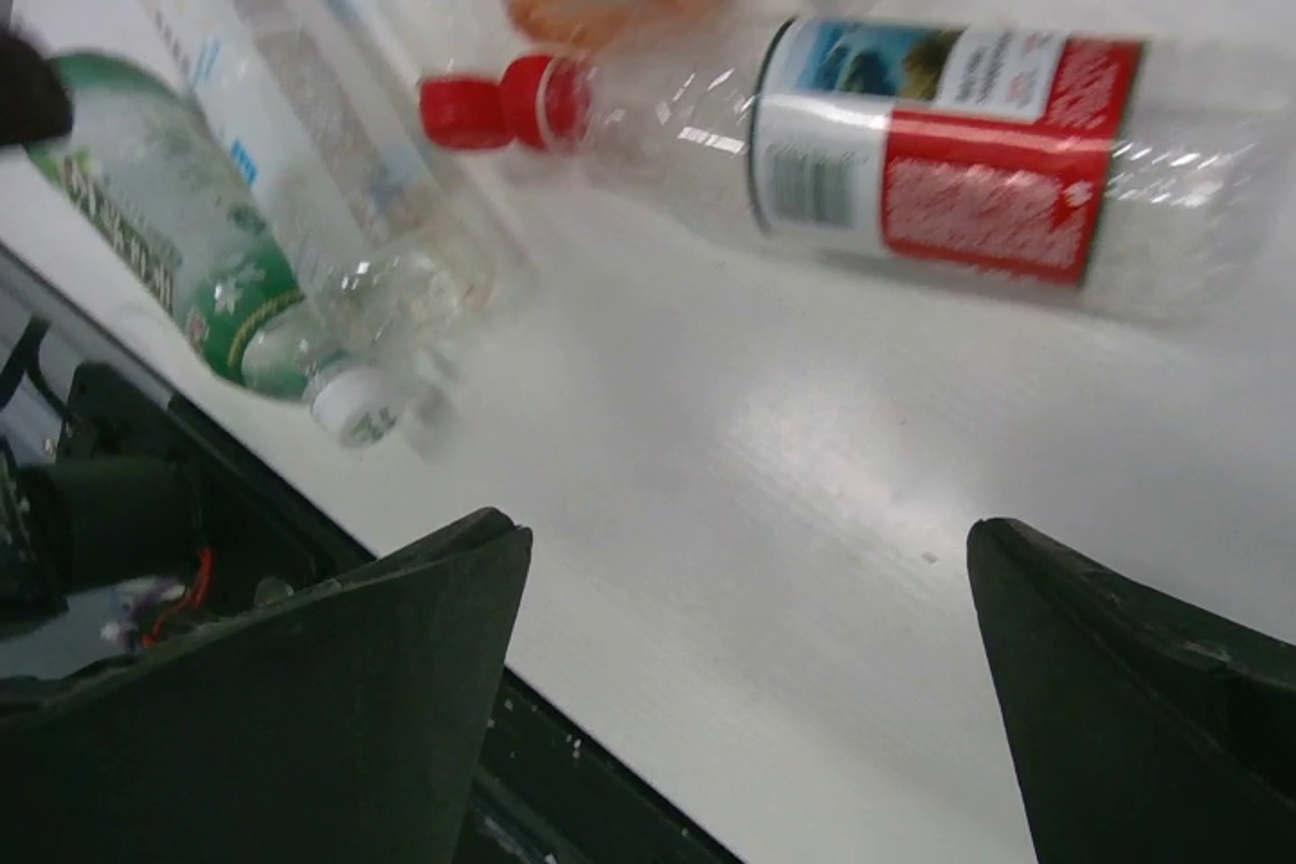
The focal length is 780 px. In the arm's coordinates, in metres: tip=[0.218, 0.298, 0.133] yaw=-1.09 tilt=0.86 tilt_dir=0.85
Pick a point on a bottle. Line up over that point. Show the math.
Bottle: pixel (144, 175)
Spot straight below the gripper: (888, 455)
Error right in the picture ≈ -0.294 m
Error up in the picture ≈ 0.105 m
Picture right, in the arm's axes = (cos(yaw), sin(yaw)) = (cos(-1.09), sin(-1.09)) = (0.462, -0.887)
Picture up, in the arm's axes = (-sin(yaw), cos(yaw)) = (0.887, 0.462)
Move = error right × picture right + error up × picture up = -0.294 × (0.462, -0.887) + 0.105 × (0.887, 0.462) = (-0.043, 0.309) m
Goal = tip + move = (0.218, 0.298) + (-0.043, 0.309) = (0.175, 0.607) m
Distance to move = √((-0.043)² + 0.309²) = 0.312 m
Lined up to begin with (within 0.02 m)? 0.312 ≥ 0.02, so no
